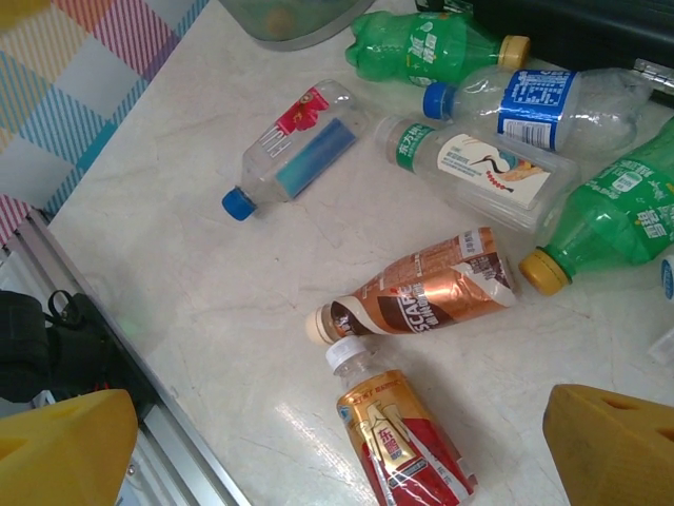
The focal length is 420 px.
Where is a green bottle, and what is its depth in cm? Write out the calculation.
Pixel: (616, 221)
Edges: (587, 182), (646, 261)
Size in the image = √((646 − 587)² + (261 − 182)²) = 99 px
Physical size ≈ 6.0 cm
Depth = focal length × physical size ÷ size in the image = 420 × 6.0 ÷ 99 = 25.5 cm
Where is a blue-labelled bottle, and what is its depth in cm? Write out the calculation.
Pixel: (321, 125)
Edges: (229, 214), (352, 95)
Size in the image = √((352 − 229)² + (214 − 95)²) = 171 px
Physical size ≈ 16.3 cm
Depth = focal length × physical size ÷ size in the image = 420 × 16.3 ÷ 171 = 40.0 cm
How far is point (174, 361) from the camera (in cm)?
42.9
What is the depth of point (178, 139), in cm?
53.6
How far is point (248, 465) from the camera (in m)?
0.359
